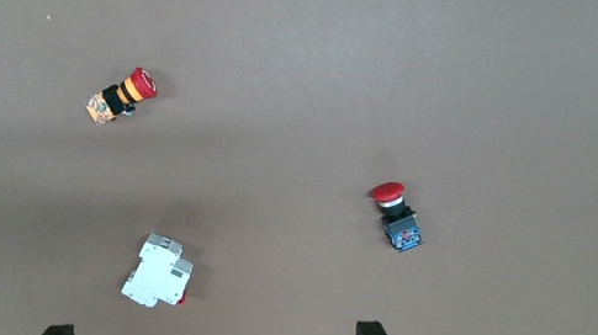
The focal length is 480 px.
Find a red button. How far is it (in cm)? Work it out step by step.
Pixel: (387, 192)
Opposite edges: (372, 192), (403, 192)
Apparent size = 403 − 372 = 31 px
True size ≈ 3.5 cm
Depth = focal length × true size / apparent size = 480 × 3.5 / 31 = 54.2 cm
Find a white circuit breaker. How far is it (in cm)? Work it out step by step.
Pixel: (160, 278)
Opposite edges: (146, 306), (176, 243)
Apparent size = √((176 − 146)² + (306 − 243)²) = 70 px
True size ≈ 8.4 cm
Depth = focal length × true size / apparent size = 480 × 8.4 / 70 = 57.6 cm
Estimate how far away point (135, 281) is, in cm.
56.8
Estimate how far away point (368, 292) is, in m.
0.602
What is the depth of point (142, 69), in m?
0.543
